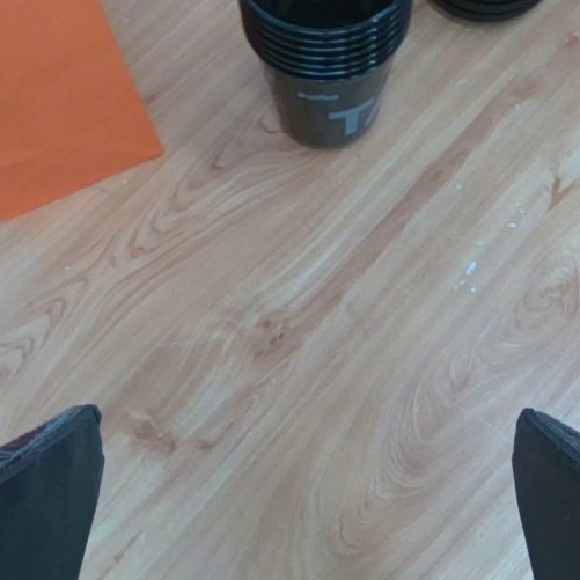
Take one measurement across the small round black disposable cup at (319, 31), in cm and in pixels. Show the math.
Real span ≈ 8.2 cm
Edges: (244, 31), (406, 31)
Span in the image = 406 − 244 = 162 px
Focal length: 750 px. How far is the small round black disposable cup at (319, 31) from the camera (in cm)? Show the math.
Distance from the camera = focal length × real span ÷ span in the image = 750 × 8.2 ÷ 162 = 38.0 cm
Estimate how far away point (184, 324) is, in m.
0.445
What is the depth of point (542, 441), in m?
0.130
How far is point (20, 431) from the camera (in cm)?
43.1
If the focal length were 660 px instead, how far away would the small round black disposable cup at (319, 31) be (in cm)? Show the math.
Distance from the camera = focal length × real span ÷ span in the image = 660 × 8.2 ÷ 162 = 33.4 cm
